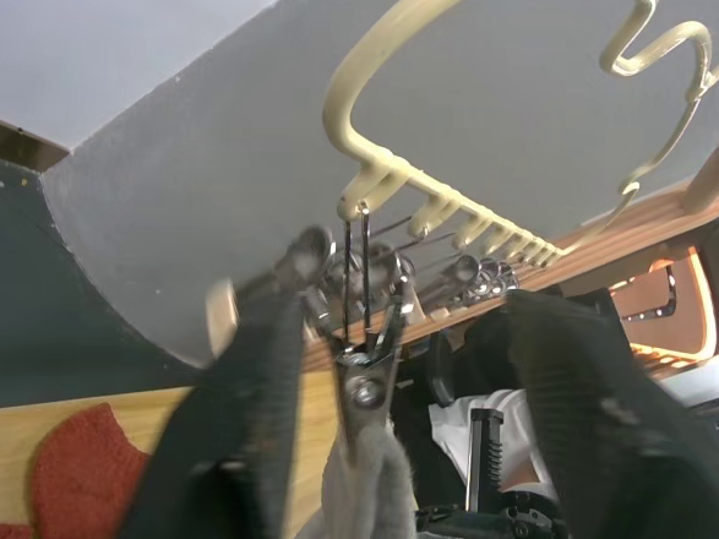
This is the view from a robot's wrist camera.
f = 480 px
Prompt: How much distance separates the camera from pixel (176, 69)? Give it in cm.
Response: 99.0cm

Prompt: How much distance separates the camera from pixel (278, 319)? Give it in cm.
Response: 8.5cm

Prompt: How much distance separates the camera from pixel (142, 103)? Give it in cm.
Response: 101.8cm

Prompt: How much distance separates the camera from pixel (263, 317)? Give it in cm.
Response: 8.6cm

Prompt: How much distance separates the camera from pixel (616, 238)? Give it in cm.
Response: 46.3cm

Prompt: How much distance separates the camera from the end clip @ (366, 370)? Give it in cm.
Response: 11.0cm

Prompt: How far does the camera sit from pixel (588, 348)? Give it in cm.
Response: 7.4cm

